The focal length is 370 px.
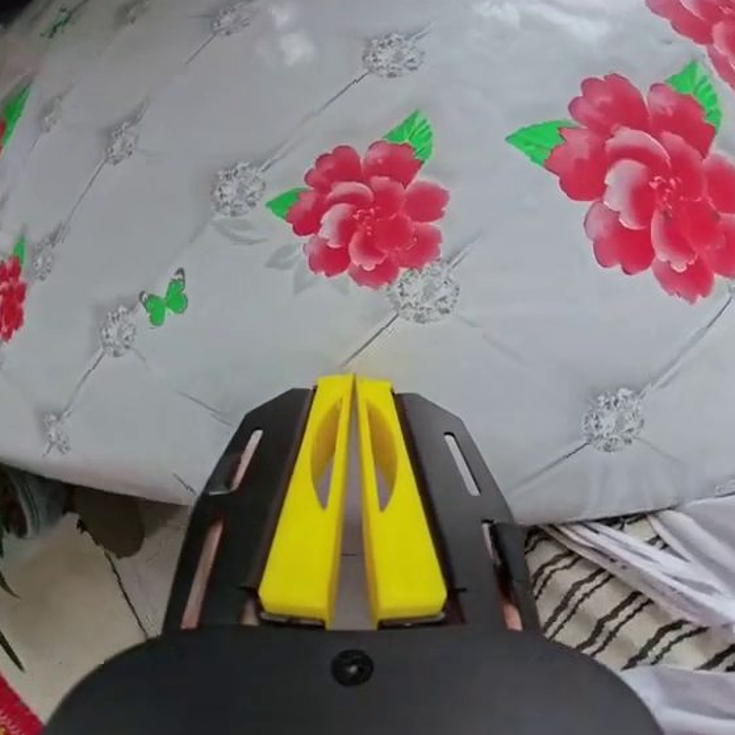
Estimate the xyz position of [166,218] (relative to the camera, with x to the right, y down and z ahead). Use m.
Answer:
(-0.147, -0.110, 0.236)

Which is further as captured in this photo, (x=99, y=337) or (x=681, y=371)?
(x=99, y=337)

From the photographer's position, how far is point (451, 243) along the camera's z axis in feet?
0.668

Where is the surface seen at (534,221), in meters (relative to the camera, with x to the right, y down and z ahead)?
(0.097, -0.085, 0.194)

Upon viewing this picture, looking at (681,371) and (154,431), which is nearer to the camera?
(681,371)

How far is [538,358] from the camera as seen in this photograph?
198 millimetres

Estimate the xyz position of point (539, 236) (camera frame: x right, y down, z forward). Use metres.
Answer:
(0.100, -0.076, 0.194)

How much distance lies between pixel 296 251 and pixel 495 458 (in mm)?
174

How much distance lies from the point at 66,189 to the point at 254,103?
20.4 cm

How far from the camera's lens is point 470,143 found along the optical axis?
7.70 inches

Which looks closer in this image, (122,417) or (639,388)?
(639,388)

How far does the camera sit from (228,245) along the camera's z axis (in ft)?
0.752

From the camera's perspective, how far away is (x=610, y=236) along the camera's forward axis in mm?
185

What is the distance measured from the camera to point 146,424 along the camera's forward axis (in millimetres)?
252

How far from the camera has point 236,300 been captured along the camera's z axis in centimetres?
23.0

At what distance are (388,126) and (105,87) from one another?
0.924 feet

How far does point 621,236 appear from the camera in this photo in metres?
0.184

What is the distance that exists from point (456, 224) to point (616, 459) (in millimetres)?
172

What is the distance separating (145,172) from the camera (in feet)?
0.772

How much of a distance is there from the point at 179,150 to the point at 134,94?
95mm

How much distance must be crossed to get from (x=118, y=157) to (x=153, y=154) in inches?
1.64
